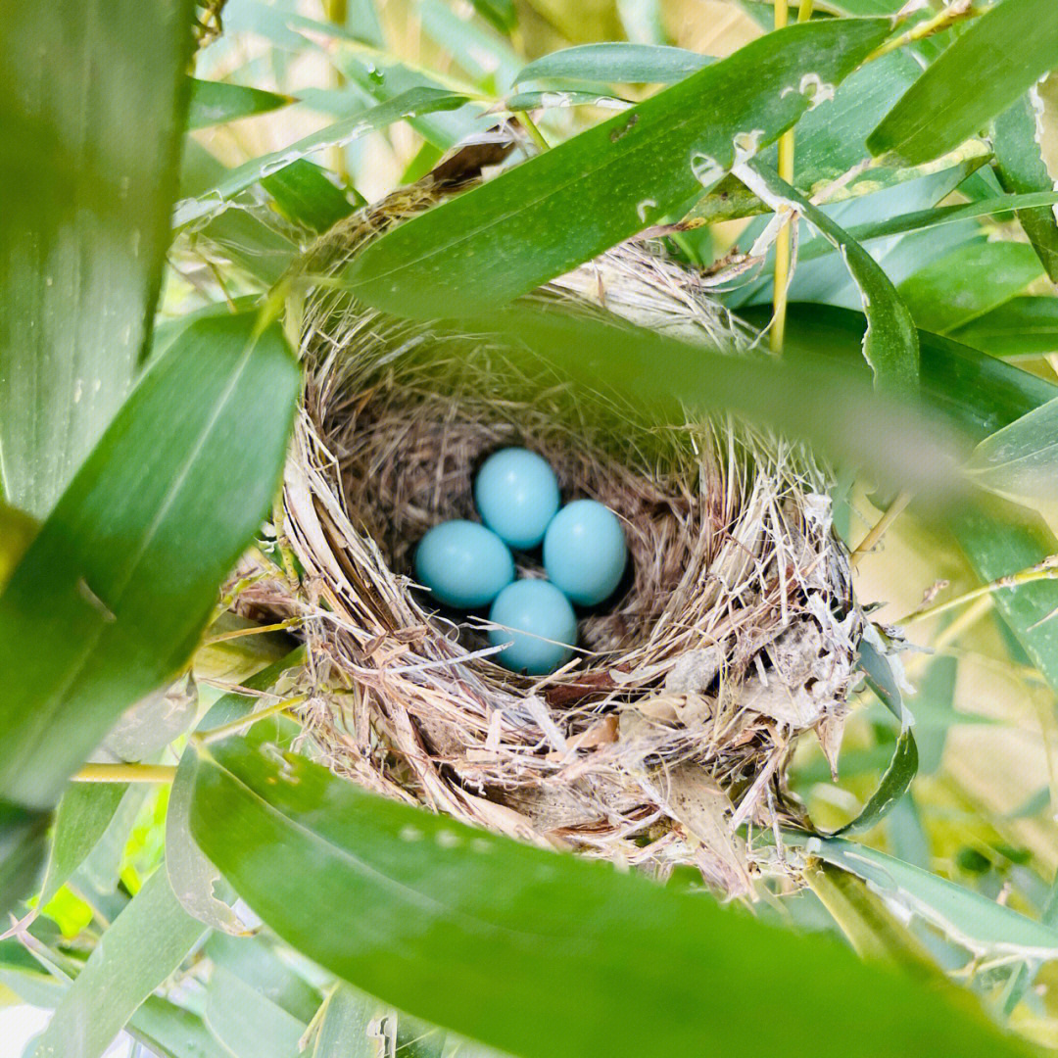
Query: What width must the gripper clear to close on the blue egg at x=585, y=552, in centimetres?
Result: 1.7 centimeters.
